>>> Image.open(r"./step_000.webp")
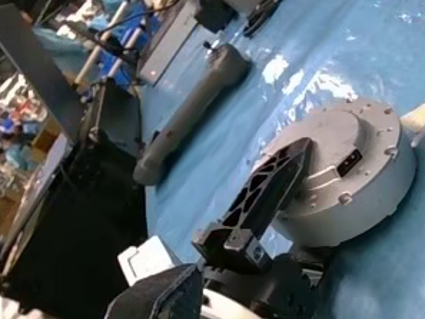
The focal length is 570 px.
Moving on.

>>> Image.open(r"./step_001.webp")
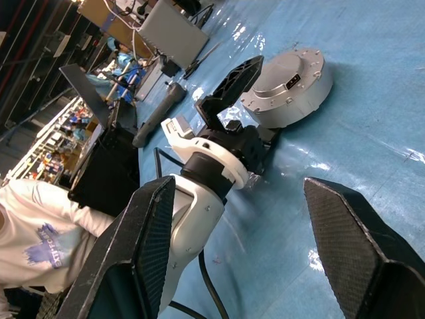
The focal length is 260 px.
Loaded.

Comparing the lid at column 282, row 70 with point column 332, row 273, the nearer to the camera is point column 332, row 273.
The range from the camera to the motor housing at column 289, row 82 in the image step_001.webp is 0.250 metres.
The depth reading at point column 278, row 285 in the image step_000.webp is 0.260 metres.
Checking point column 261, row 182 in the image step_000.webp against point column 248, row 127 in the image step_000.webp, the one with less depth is point column 261, row 182 in the image step_000.webp.
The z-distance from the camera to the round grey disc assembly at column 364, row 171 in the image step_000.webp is 0.281 metres.
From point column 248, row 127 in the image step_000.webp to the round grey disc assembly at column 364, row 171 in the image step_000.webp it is 0.290 metres.
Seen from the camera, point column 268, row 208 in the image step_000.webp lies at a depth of 0.278 metres.
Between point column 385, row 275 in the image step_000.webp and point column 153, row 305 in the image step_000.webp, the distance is 0.222 metres.
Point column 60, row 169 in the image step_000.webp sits 0.907 metres from the camera.
